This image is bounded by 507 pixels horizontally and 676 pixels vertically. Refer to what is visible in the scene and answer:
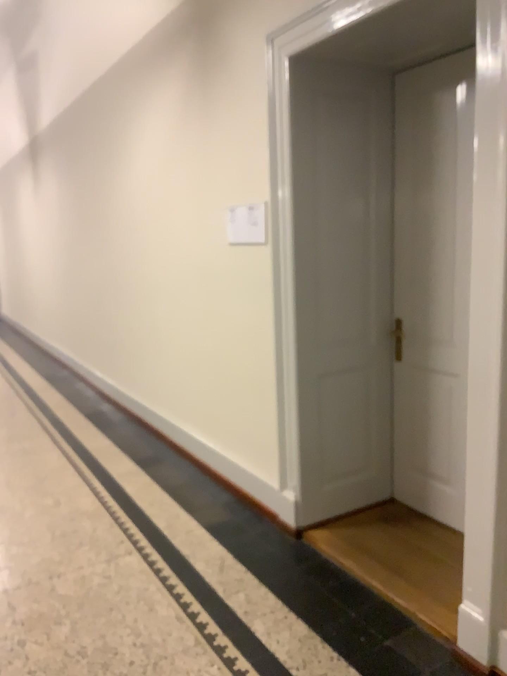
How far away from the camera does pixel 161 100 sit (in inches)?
158

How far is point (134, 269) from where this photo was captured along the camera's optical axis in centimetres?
486

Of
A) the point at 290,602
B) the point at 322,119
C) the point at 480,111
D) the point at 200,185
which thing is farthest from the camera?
the point at 200,185

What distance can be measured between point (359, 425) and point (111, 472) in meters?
1.78

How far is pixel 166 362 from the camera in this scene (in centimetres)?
443

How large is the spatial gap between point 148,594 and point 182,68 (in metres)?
3.04

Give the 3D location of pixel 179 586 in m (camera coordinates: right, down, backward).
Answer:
(-0.33, 1.16, -2.59)

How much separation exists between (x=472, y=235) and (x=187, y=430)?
2841 mm

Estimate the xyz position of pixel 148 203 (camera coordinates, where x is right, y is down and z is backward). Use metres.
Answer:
(-0.82, -1.00, -4.48)

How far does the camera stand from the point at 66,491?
3.63m

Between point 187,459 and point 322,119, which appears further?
point 187,459

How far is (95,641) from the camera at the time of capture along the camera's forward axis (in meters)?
2.26

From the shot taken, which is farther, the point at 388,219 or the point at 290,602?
the point at 388,219

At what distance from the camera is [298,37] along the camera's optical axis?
2502 millimetres

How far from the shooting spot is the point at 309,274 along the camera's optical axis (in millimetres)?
2797

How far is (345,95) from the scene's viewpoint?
9.19 ft

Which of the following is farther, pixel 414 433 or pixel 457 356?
pixel 414 433

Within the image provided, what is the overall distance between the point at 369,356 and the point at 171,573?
148 centimetres

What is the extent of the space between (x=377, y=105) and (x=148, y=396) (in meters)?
3.04

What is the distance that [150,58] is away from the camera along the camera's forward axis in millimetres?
4094

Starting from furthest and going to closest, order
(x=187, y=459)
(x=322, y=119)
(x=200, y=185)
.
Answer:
(x=187, y=459)
(x=200, y=185)
(x=322, y=119)

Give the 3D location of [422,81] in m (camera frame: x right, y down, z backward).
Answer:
(0.82, -1.21, -2.77)

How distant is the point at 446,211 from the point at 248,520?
1.92 meters
